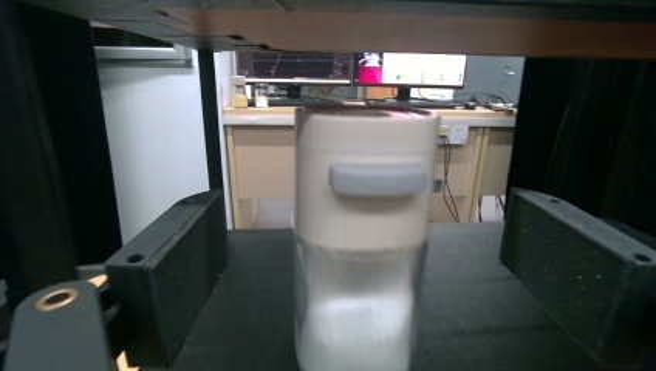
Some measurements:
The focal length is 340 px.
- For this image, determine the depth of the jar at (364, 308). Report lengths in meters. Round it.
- 0.14 meters.
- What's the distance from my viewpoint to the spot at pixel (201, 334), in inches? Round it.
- 7 inches.
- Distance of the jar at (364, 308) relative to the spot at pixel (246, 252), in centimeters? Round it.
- 14 centimeters.
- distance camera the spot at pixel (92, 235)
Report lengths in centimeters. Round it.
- 140 centimeters.
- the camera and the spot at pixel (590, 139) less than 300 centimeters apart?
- Yes.
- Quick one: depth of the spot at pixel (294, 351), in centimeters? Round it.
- 16 centimeters.
